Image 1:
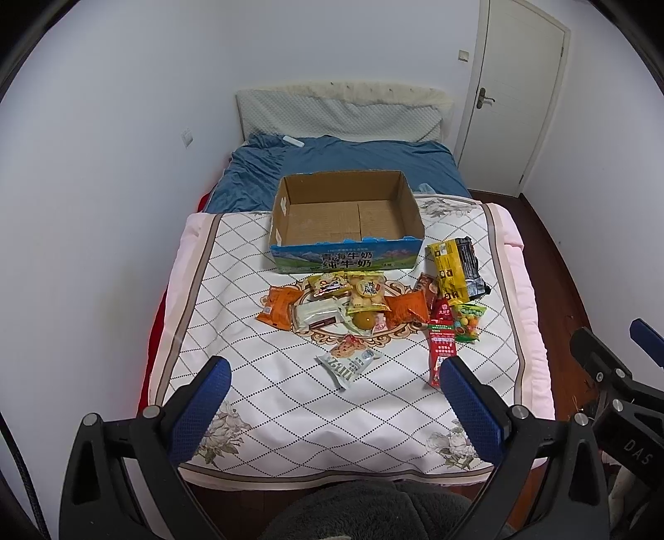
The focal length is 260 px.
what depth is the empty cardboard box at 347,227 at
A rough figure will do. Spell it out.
Seventy centimetres.
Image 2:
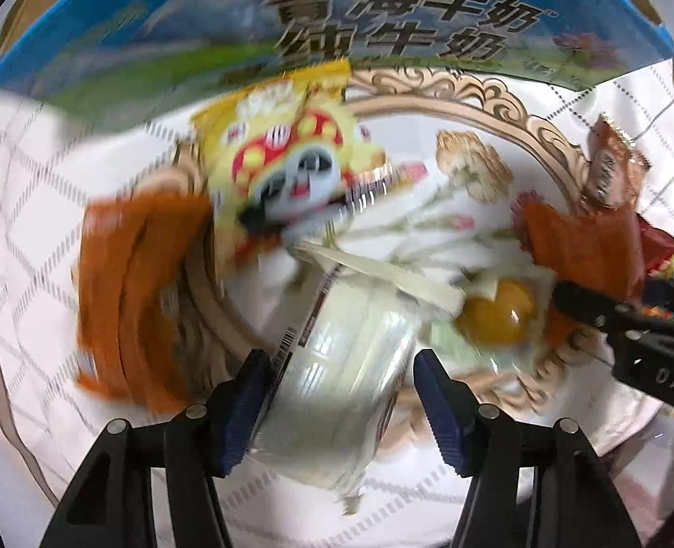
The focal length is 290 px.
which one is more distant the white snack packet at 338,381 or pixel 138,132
Pixel 138,132.
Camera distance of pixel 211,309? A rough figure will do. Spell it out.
Fourteen centimetres.
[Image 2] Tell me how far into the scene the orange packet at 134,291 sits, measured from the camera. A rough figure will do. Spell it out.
Eleven centimetres.
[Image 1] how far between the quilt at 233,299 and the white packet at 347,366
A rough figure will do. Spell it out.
Thirty-one centimetres.
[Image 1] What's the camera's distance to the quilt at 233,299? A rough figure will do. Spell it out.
Fifty-eight centimetres.
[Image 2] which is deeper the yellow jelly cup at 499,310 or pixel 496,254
Pixel 496,254.
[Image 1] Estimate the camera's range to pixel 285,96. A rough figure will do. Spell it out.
One hundred thirty-eight centimetres.
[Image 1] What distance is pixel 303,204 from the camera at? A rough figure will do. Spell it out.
Seventy-four centimetres.
